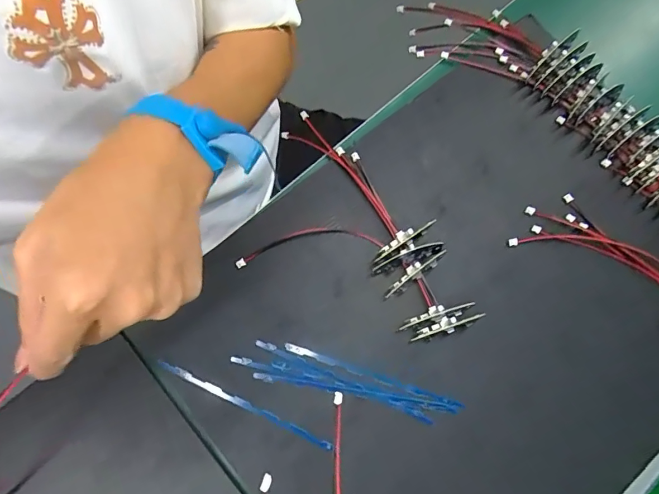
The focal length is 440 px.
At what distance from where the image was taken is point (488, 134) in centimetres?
43.1

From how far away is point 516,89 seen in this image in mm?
445

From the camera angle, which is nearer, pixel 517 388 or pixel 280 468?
pixel 280 468

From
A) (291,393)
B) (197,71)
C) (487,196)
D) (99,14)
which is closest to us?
(99,14)

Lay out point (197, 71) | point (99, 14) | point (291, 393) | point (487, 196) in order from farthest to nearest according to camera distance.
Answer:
1. point (487, 196)
2. point (291, 393)
3. point (197, 71)
4. point (99, 14)

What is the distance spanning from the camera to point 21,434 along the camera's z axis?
0.345m

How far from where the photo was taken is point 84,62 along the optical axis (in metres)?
0.250

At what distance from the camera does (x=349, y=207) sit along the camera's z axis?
0.403 m

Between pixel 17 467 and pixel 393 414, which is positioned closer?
pixel 17 467

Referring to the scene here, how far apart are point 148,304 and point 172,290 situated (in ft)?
0.055

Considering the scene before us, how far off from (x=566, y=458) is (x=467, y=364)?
4.09 inches

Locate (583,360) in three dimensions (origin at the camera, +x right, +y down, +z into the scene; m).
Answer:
(0.218, 0.097, 0.381)

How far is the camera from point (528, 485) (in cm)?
36.3

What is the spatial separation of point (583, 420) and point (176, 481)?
0.336 metres

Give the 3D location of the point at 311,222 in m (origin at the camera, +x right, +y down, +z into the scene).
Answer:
(-0.016, -0.022, 0.400)

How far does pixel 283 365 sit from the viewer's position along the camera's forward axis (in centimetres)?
36.3

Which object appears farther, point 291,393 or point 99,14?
point 291,393

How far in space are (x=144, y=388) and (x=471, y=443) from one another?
0.919 ft

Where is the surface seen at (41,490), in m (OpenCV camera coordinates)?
(-0.219, 0.185, 0.339)

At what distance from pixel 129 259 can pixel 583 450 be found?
37.5 centimetres

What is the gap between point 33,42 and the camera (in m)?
0.219

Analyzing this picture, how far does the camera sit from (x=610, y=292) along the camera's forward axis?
0.387 metres

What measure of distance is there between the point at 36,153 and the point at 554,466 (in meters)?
0.443
